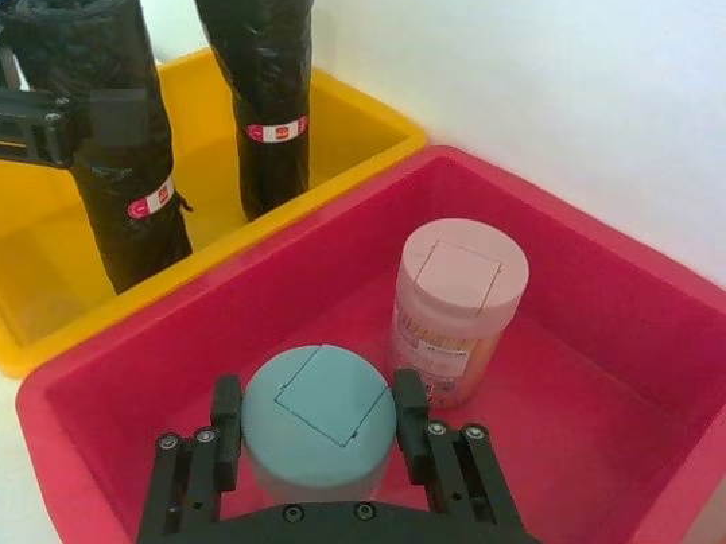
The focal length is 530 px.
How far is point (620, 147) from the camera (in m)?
0.223
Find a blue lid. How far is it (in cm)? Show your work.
Position in the image: (314, 415)
Edges: (243, 430), (395, 415)
Span in the image = √((395 − 243)² + (430 − 415)²) = 153 px
Actual span ≈ 4.4 cm
Depth = focal length × actual span ÷ span in the image = 530 × 4.4 ÷ 153 = 15.2 cm
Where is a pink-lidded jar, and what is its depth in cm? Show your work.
Position in the image: (455, 302)
Edges: (397, 282), (501, 334)
Span in the image = √((501 − 397)² + (334 − 282)²) = 116 px
Actual span ≈ 4.6 cm
Depth = focal length × actual span ÷ span in the image = 530 × 4.6 ÷ 116 = 21.0 cm
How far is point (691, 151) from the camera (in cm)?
20.4
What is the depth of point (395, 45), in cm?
28.8
